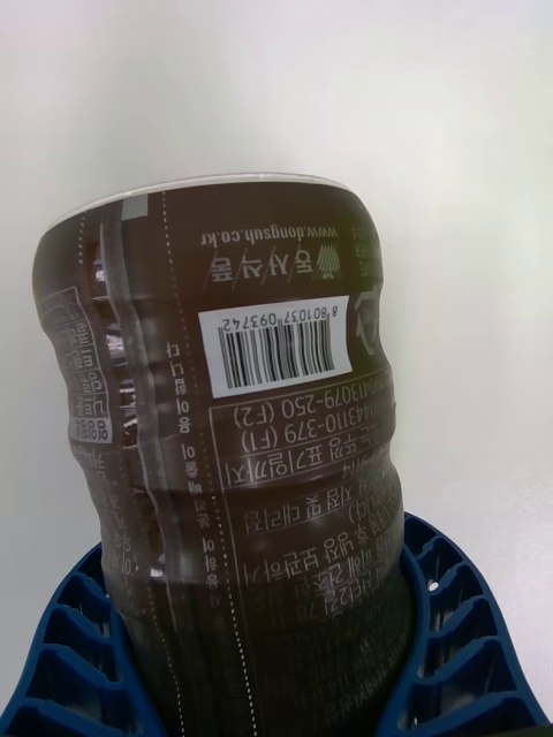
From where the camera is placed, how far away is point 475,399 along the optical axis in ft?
0.540

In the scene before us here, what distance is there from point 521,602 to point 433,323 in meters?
0.108

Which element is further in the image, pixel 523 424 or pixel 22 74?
pixel 523 424

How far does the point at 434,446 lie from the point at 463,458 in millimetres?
12

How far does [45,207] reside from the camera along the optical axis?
143 millimetres

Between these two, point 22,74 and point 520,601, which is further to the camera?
point 520,601

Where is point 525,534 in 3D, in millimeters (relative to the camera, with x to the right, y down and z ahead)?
(93, 61, 166)

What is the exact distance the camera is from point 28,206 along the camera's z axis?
142 mm

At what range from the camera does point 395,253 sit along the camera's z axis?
0.528 ft

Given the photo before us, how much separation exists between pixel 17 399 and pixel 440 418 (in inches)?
5.53

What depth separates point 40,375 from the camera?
0.461 feet

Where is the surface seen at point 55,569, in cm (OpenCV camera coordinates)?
(-6.8, 6.1, 13.9)

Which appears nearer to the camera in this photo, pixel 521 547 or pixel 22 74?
pixel 22 74

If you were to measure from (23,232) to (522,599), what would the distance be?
0.214m

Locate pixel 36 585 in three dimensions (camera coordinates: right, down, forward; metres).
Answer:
(-0.073, 0.066, 0.137)

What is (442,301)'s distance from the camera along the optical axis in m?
0.163

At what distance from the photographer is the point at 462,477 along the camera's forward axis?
0.533 ft

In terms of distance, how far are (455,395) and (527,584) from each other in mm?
75

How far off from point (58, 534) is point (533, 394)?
17.1 cm

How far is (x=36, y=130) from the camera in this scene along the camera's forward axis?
0.473 ft

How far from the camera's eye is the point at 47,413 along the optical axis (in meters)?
0.140
